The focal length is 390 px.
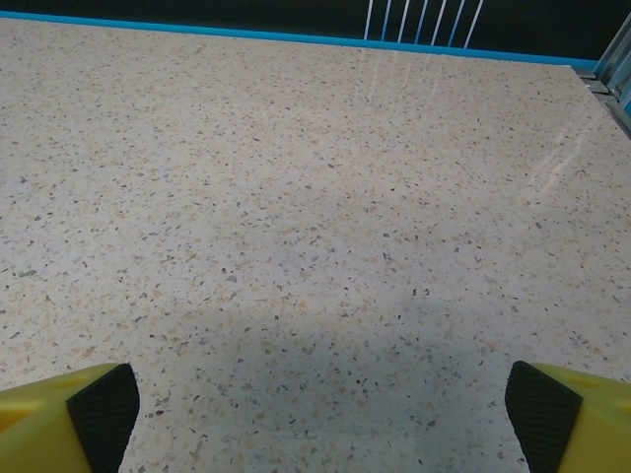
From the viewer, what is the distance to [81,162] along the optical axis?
0.807 ft

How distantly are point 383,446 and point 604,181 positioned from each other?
25.0 cm

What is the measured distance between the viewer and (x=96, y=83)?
30.5cm

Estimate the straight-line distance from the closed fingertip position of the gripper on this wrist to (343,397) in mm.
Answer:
80

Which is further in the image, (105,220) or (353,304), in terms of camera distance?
(105,220)

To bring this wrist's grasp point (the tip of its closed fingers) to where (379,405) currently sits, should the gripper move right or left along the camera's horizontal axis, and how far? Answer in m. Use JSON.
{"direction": "right", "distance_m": 0.025}

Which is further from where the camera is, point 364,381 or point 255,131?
point 255,131

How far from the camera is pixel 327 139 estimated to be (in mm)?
280

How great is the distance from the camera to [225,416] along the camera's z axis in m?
0.156

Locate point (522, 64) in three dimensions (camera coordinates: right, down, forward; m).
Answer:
(0.207, -0.178, 0.386)

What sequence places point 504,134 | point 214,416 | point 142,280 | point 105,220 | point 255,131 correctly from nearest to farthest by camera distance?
point 214,416, point 142,280, point 105,220, point 255,131, point 504,134

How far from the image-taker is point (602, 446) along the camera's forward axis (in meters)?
0.063

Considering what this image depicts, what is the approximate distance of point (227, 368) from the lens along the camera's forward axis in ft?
0.555

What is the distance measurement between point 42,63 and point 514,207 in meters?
0.384

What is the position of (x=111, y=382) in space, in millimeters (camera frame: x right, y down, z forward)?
(-44, 31, 82)

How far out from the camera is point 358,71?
349 mm

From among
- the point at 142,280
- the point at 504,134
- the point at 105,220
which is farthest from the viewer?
the point at 504,134

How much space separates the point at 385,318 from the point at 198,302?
92 millimetres

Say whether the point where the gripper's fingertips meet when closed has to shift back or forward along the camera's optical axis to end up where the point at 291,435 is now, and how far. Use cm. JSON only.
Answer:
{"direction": "forward", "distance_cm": 6.1}

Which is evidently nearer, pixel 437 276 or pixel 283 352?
pixel 283 352

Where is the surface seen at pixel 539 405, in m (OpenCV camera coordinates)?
(0.047, 0.035, 0.080)

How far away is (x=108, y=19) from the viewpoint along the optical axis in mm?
384

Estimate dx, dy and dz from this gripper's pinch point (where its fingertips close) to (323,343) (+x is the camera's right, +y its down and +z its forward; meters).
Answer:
(0.002, 0.013, 0.087)

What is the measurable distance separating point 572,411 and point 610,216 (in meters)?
0.237

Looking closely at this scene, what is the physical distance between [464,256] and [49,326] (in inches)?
8.40

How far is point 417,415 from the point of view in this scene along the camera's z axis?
16.2cm

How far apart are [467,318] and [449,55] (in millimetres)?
326
